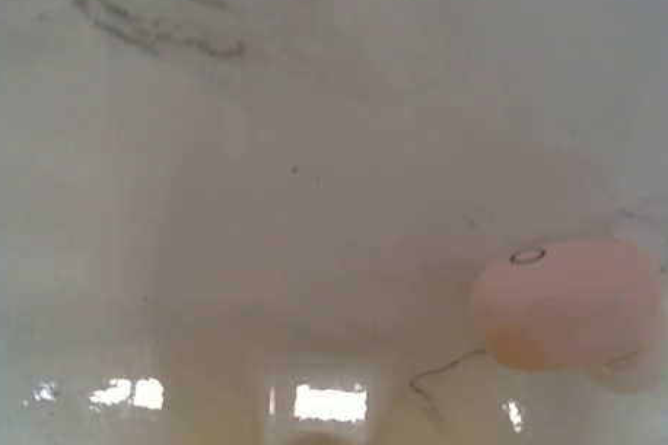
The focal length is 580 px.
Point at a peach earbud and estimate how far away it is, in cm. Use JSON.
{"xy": [578, 302], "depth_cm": 6.6}
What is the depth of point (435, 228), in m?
0.074
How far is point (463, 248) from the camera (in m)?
0.075
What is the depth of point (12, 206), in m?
0.076
